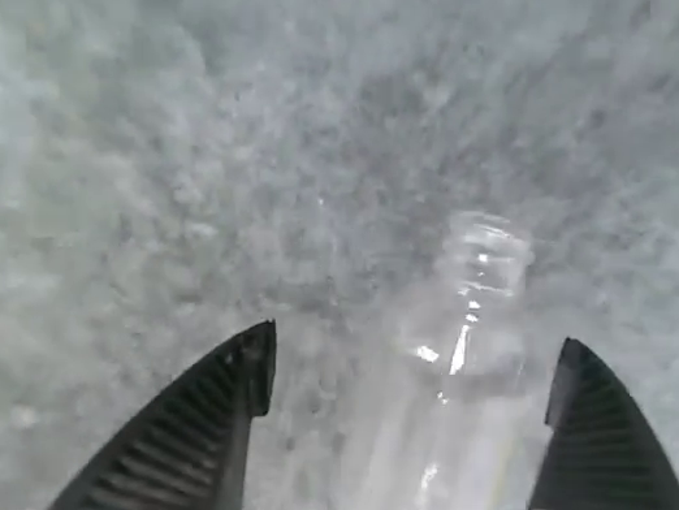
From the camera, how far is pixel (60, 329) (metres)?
0.150

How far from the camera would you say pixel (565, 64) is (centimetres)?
13.2

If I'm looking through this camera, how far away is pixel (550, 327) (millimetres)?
157

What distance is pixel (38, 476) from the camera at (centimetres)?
16.6

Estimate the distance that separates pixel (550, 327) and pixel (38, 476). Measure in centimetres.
14.8

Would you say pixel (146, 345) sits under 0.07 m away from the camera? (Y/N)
N

